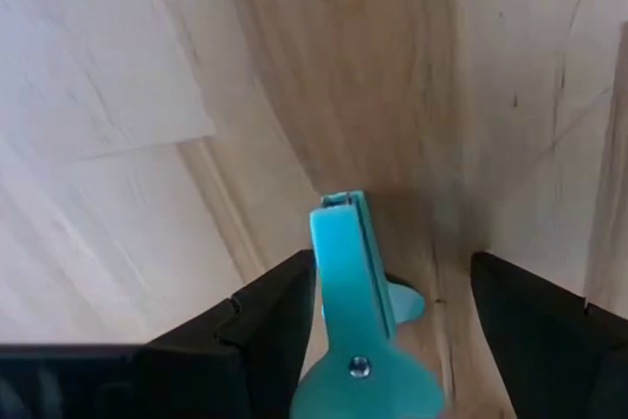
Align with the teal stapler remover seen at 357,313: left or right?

Left

